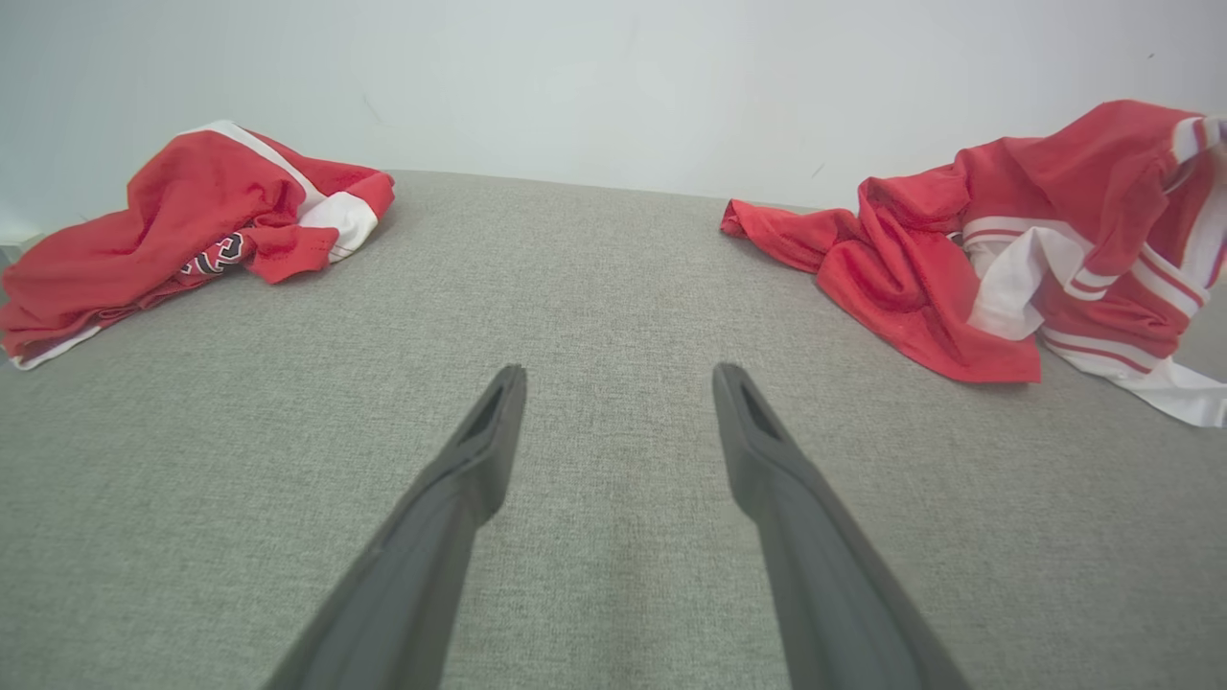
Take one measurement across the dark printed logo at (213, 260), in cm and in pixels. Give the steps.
Actual size: about 3.6 cm
Edge pixels: (192, 274), (243, 242)
Size in pixels = sqrt((243 - 192)^2 + (274 - 242)^2) = 60 px
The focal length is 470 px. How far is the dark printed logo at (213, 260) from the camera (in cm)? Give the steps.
Depth = focal length * actual size / size in pixels = 470 * 3.6 / 60 = 28.2 cm
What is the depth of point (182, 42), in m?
0.526
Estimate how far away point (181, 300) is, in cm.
26.5
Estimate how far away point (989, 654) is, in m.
0.160
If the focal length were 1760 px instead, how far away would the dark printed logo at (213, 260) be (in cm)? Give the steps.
Depth = focal length * actual size / size in pixels = 1760 * 3.6 / 60 = 105.6 cm
